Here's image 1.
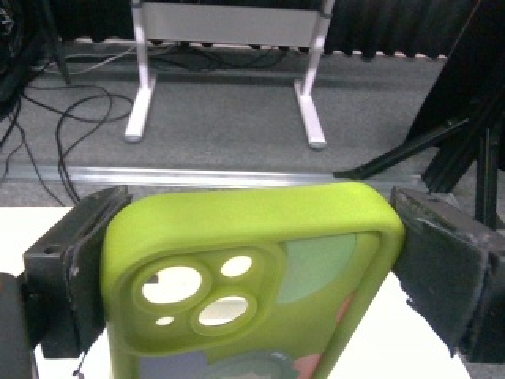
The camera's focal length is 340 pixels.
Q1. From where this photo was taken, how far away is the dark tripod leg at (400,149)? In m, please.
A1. about 1.25 m

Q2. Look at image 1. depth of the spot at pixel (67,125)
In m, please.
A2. about 1.35 m

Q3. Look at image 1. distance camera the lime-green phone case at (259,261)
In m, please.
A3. about 0.08 m

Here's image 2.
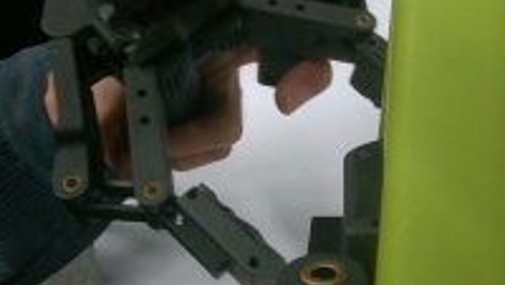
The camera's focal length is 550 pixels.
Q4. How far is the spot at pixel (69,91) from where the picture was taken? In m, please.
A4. about 0.18 m

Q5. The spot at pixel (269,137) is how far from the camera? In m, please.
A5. about 0.45 m

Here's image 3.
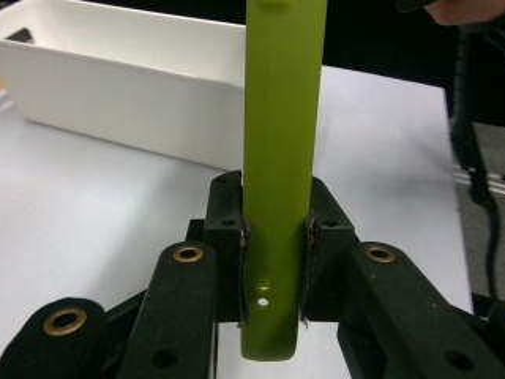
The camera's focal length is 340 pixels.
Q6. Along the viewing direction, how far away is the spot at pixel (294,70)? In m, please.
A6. about 0.07 m

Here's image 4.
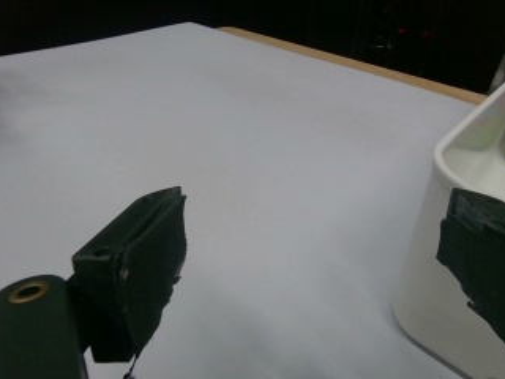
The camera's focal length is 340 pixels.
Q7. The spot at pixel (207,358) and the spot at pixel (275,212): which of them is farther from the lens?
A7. the spot at pixel (275,212)

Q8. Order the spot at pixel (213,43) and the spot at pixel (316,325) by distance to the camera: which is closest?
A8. the spot at pixel (316,325)

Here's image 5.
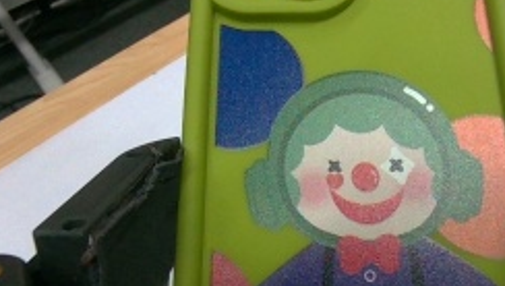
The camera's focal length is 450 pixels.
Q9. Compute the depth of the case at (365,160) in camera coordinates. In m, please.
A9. about 0.08 m

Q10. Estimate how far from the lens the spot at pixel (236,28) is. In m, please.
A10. about 0.10 m

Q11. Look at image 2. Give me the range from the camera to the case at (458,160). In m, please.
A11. about 0.06 m

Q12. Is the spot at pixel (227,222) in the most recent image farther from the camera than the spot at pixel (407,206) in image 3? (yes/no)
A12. no

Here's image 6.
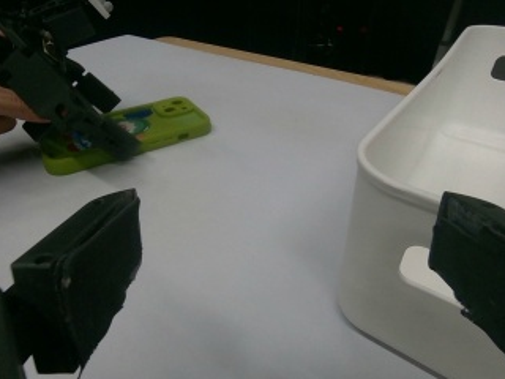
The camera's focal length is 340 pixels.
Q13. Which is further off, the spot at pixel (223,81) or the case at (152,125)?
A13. the spot at pixel (223,81)

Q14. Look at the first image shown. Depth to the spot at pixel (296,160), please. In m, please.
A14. about 1.40 m

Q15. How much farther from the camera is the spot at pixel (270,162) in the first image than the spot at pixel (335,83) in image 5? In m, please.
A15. 1.29 m

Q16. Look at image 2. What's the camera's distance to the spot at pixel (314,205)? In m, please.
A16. about 0.38 m

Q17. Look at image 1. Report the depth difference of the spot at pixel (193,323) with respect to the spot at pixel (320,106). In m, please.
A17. about -1.58 m

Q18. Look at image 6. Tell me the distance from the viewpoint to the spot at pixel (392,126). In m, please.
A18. about 0.15 m

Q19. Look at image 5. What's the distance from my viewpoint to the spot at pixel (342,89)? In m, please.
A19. about 0.09 m

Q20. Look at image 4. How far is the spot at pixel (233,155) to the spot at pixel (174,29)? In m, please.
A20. about 0.43 m

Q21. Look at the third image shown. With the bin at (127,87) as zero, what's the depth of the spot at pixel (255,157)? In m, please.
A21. about -0.19 m

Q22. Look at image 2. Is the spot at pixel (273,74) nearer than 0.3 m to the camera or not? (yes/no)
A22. yes

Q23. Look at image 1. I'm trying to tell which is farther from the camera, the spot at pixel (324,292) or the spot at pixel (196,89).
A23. the spot at pixel (196,89)

